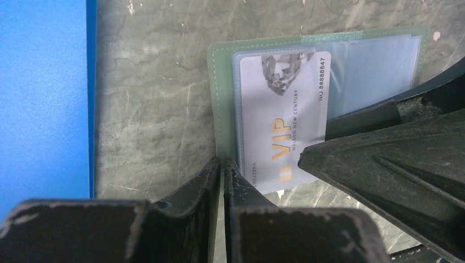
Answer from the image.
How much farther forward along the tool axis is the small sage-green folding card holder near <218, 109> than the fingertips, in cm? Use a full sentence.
Along where the gripper points, the separation between its tips and the small sage-green folding card holder near <218, 109> is 1.9 cm.
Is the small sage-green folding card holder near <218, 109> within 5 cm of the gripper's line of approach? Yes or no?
Yes
